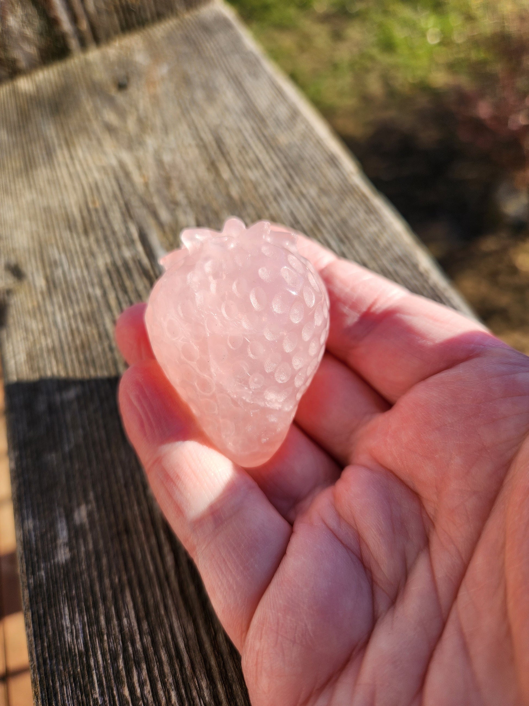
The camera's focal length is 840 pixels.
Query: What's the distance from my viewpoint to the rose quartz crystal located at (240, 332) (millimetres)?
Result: The z-distance from the camera to the rose quartz crystal located at (240, 332) is 166 millimetres.
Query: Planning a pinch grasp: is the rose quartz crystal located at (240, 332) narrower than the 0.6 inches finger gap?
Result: nope
